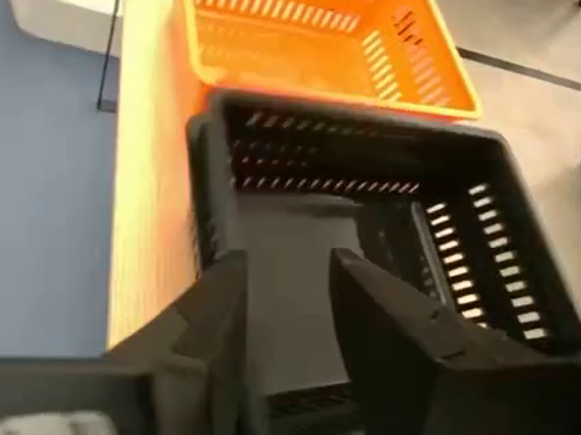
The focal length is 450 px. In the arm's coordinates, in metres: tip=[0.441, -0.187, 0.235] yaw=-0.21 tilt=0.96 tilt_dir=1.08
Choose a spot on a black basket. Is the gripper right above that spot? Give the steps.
Black basket: pixel (354, 201)
Where the gripper would land: (131, 389)
Offset right in the picture ≈ 0.084 m
Offset up in the picture ≈ 0.079 m
Picture right, in the arm's axes = (cos(yaw), sin(yaw)) = (cos(-0.21), sin(-0.21)) = (0.978, -0.208)
Picture up, in the arm's axes = (-sin(yaw), cos(yaw)) = (0.208, 0.978)
Move = offset right × picture right + offset up × picture up = 0.084 × (0.978, -0.208) + 0.079 × (0.208, 0.978) = (0.099, 0.060) m
New position = tip + move = (0.441, -0.187) + (0.099, 0.060) = (0.540, -0.127) m
Length of the move = √(0.099² + 0.060²) = 0.116 m
Lined up (within 0.02 m)? 0.116 ≥ 0.02, so no
